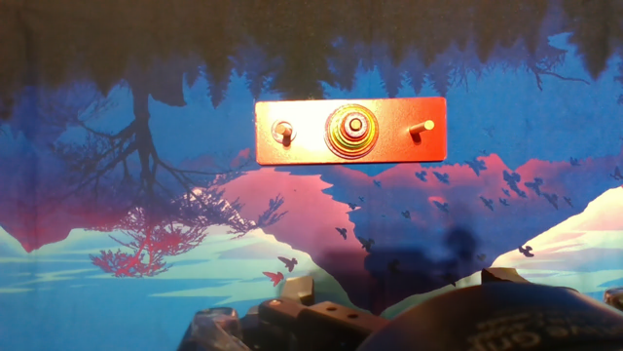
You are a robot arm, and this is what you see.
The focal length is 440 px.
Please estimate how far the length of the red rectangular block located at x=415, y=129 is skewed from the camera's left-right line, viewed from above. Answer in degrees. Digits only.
1
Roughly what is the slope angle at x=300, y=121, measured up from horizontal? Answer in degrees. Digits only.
3
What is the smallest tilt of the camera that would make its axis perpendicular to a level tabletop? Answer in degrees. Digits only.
1
